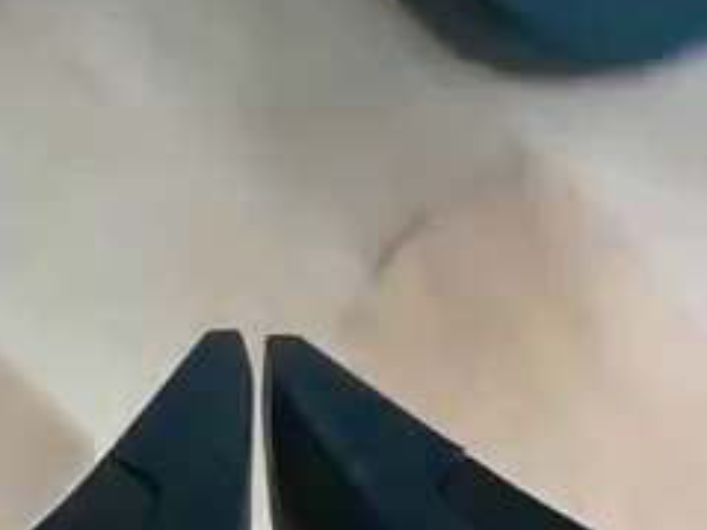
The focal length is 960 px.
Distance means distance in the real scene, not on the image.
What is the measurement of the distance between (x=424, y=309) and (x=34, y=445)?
0.235 feet

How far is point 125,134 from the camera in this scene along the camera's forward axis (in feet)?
0.527

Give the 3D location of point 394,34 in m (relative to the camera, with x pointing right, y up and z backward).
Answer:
(0.006, 0.039, -0.163)

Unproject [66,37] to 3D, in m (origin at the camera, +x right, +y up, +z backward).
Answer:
(-0.049, 0.039, -0.158)

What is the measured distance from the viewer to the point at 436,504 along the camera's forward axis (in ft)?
0.231

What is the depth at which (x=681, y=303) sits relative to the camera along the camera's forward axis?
17.3 centimetres

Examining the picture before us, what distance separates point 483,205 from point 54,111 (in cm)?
7.5

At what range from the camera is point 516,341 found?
171mm

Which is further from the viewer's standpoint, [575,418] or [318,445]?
[575,418]

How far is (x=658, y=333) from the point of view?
0.568 feet

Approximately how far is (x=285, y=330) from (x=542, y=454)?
4.9 cm

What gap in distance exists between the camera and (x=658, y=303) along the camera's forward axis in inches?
6.80

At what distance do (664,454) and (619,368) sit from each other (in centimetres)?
1.7

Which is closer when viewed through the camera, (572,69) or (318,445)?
(318,445)

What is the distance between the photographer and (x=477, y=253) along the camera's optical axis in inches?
6.64

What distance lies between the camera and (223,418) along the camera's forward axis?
82 millimetres

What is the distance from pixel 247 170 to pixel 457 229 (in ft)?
0.121

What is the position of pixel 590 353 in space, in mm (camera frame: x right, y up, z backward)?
(39, -15, -172)

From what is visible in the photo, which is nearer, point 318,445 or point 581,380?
point 318,445

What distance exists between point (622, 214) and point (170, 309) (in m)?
0.078

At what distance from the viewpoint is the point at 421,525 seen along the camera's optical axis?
0.221 feet
